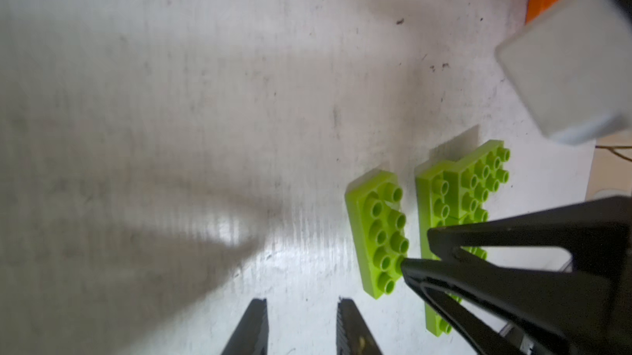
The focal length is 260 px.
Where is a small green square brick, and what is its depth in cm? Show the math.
Location: (372, 200)
Endpoints: (370, 178), (393, 290)
Size in pixels = √((393 - 370)² + (290 - 178)²) = 114 px
Actual size ≈ 6.3 cm
Depth = focal length · actual size / size in pixels = 260 · 6.3 / 114 = 14.4 cm
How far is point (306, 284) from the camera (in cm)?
13.1
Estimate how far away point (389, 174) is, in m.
0.144
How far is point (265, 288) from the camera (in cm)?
11.8
